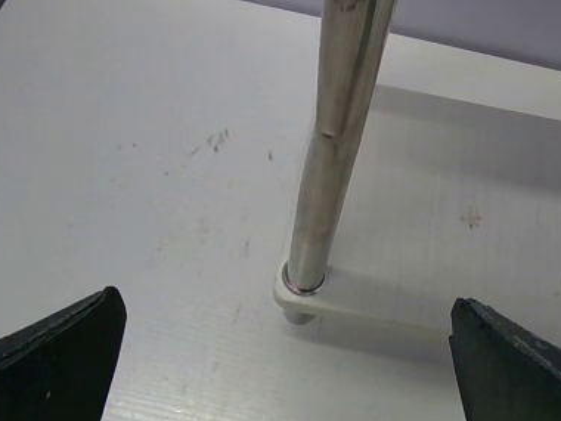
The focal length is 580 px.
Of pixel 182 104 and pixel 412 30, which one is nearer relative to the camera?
pixel 182 104

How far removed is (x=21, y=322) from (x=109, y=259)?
0.078m

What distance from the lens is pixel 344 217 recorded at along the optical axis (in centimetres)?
40.8

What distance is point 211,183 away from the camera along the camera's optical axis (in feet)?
1.615

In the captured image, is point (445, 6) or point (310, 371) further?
point (445, 6)

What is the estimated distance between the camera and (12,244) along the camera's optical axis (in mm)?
460

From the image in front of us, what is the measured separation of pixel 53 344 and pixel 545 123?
0.439 meters

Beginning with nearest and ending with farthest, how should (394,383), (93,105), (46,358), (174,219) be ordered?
(46,358)
(394,383)
(174,219)
(93,105)

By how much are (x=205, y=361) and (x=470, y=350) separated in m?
0.316

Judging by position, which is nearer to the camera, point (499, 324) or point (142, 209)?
point (499, 324)

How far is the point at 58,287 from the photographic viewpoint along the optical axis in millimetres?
444

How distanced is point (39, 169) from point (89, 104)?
7.6 cm

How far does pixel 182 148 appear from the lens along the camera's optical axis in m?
0.509

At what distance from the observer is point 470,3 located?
0.542 metres

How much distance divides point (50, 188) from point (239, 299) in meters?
0.185

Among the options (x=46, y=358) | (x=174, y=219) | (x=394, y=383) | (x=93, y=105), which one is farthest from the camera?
(x=93, y=105)

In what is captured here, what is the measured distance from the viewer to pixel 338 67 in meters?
0.201

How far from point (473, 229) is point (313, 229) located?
15.6 cm

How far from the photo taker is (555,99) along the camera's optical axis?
552 mm

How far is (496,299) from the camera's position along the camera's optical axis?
38.2 centimetres

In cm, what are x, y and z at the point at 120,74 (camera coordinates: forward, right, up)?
(54.5, -14.7, 12.4)

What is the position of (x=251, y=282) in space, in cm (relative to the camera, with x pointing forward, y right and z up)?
(45.1, -2.2, -5.7)

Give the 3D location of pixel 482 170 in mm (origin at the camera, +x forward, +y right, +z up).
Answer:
(432, 152, 30)
